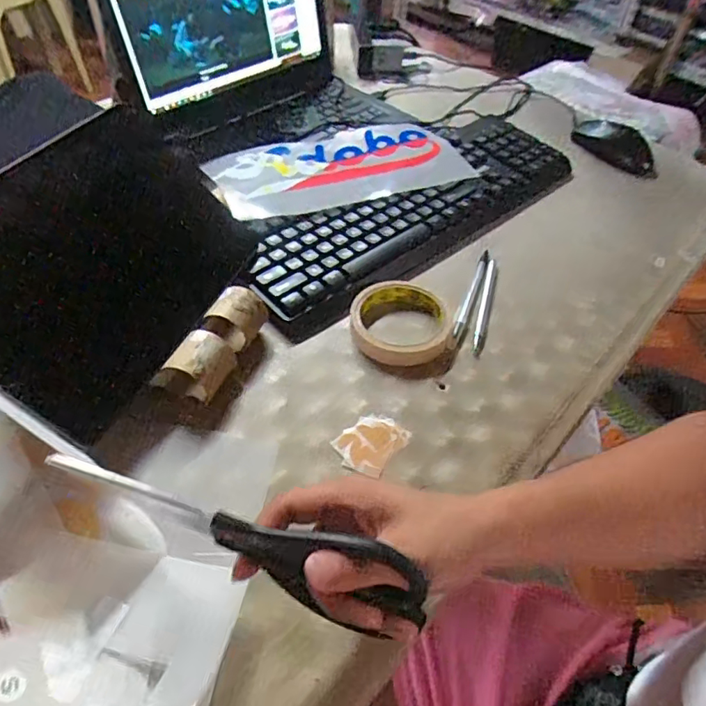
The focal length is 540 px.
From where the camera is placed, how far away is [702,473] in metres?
0.350

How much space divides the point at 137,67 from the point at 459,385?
49.7cm

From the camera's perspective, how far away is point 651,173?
2.324ft

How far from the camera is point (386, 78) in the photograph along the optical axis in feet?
2.770

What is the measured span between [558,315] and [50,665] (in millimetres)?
479

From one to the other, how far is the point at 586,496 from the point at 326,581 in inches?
7.03

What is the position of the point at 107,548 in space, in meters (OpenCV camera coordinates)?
(-0.155, 0.124, 0.340)

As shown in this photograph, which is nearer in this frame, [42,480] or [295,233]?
[42,480]

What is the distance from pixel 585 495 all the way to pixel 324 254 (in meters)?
0.324

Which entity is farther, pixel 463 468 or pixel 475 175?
pixel 475 175

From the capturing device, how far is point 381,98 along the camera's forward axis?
0.802 m

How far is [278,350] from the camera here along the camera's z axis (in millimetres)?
482

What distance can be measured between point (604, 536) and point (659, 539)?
43mm

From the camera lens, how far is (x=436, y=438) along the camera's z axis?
42.1 centimetres

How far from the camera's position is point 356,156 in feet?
2.134

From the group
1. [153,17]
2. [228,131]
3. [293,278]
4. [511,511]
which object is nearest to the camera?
[511,511]

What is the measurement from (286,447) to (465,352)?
0.607ft

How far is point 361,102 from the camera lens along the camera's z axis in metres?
0.771

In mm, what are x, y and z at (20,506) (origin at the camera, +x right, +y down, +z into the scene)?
(-219, 101, 356)

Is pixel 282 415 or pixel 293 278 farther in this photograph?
pixel 293 278

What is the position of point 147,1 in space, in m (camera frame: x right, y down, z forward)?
(-0.215, -0.368, 0.575)

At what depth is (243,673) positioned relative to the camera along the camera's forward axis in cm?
30.0

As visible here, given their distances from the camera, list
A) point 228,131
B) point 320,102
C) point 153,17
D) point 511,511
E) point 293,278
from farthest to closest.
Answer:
point 320,102
point 228,131
point 153,17
point 293,278
point 511,511
